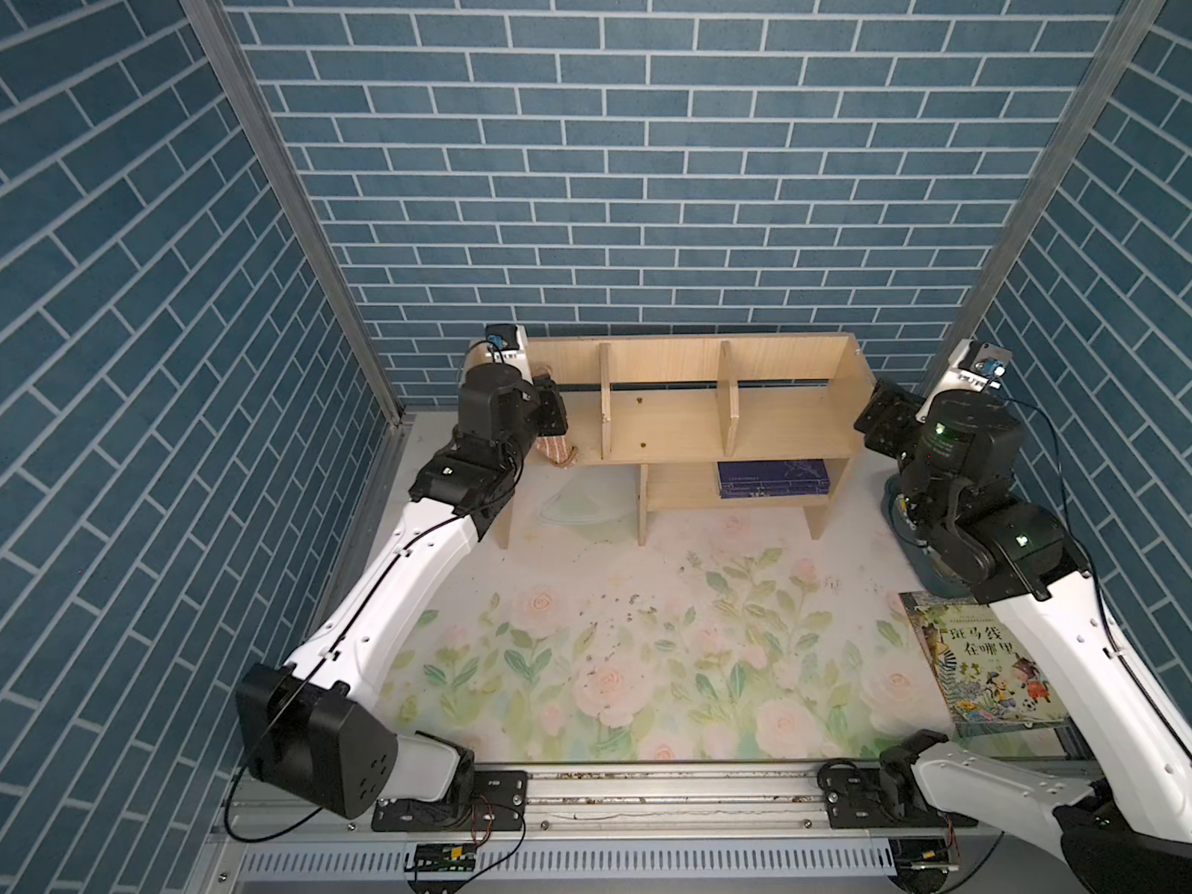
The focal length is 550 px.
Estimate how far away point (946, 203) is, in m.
0.92
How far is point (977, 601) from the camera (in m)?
0.46
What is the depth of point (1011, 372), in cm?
97.2
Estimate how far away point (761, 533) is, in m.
1.04
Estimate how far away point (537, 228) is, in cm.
94.5
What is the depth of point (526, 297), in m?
1.05
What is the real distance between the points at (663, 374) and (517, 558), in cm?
42.7
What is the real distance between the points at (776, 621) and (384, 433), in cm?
92.9
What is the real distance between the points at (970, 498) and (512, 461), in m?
0.43
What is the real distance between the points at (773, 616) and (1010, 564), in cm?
53.8
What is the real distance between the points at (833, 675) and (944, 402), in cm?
56.0
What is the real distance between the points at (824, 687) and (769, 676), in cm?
8.4
